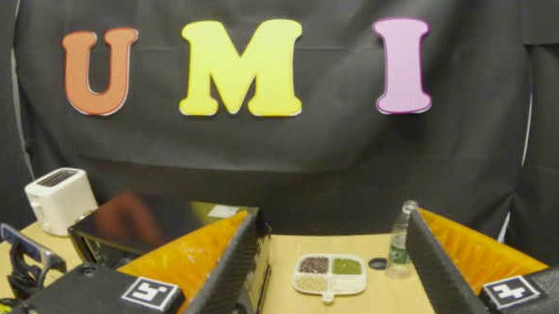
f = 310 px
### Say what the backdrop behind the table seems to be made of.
It seems to be made of fabric, as it hangs with creases and folds.

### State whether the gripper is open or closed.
The gripper is open, with its fingers spread wide apart.

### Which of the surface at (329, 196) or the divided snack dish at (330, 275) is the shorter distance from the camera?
The divided snack dish at (330, 275).

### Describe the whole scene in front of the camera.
A light wooden-looking table holds a white toaster, a large black boxy object, a white divided dish with small grain-like contents, and a clear bottle. Behind it hangs a dark backdrop with the large colorful letters U, M and I. Two orange and black gripper fingers with black-and-white markers reach in from the bottom of the view.

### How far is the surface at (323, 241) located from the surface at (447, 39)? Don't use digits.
Seventy-six centimetres.

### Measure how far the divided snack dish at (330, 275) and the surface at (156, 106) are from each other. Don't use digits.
Sixty-nine centimetres.

